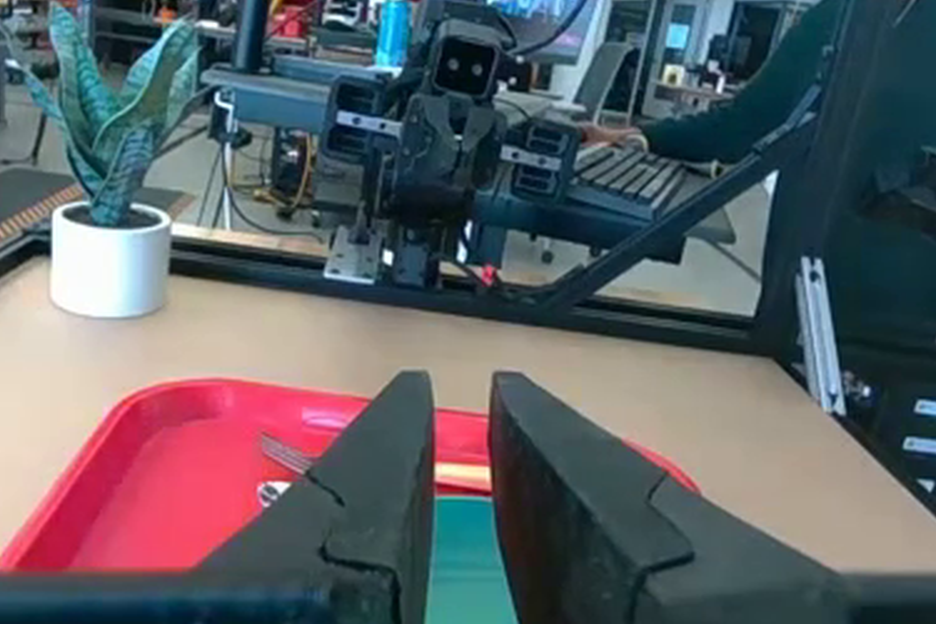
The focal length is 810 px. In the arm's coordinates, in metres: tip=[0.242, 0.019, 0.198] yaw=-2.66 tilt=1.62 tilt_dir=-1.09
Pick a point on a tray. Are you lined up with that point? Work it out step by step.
Tray: at (151, 497)
Where the gripper would land if lowered straight down: below the picture
Offset right in the picture ≈ -0.116 m
Offset up in the picture ≈ 0.305 m
Picture right, in the arm's axes = (cos(yaw), sin(yaw)) = (cos(-2.66), sin(-2.66)) = (-0.886, -0.463)
Picture up, in the arm's axes = (-sin(yaw), cos(yaw)) = (0.463, -0.886)
Move = offset right × picture right + offset up × picture up = -0.116 × (-0.886, -0.463) + 0.305 × (0.463, -0.886) = (0.244, -0.217) m
Target = tip + move = (0.242, 0.019) + (0.244, -0.217) = (0.486, -0.198) m
Distance to move = √(0.244² + (-0.217)²) = 0.327 m
Lined up (within 0.02 m)? 0.327 ≥ 0.02, so no
